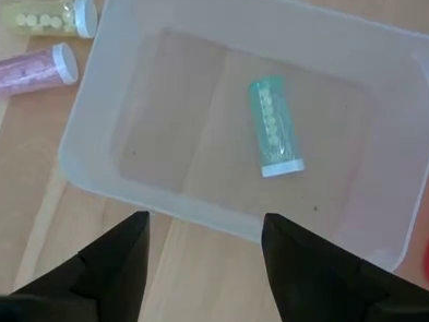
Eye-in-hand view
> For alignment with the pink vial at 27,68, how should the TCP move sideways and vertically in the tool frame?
4.4 in to the left; 1.5 in up
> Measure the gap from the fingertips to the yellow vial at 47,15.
8.3 in
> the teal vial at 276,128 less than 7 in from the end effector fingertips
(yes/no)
Yes
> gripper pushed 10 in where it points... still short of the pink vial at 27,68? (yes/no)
No
